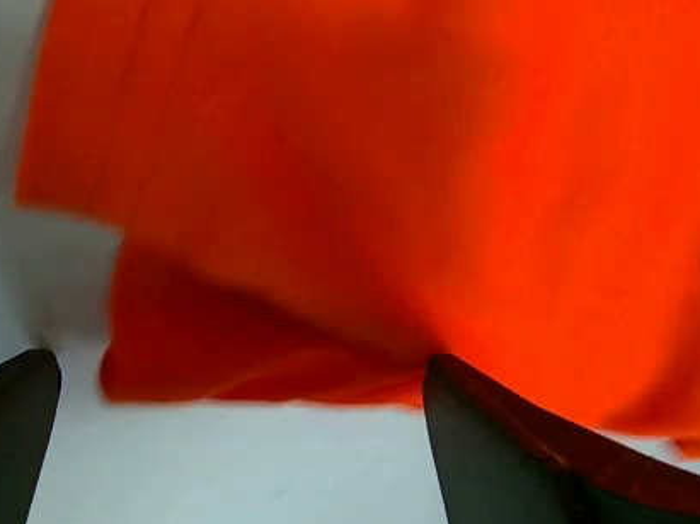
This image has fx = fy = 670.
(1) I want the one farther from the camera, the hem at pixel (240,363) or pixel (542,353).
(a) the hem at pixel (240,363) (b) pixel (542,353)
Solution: b
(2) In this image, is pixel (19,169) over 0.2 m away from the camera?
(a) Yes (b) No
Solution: b
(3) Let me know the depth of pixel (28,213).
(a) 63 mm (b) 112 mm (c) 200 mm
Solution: b
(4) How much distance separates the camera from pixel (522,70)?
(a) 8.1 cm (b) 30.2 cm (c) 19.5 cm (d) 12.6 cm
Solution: d
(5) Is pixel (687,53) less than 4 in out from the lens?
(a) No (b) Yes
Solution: a
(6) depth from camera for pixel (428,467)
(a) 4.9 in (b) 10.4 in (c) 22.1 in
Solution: b
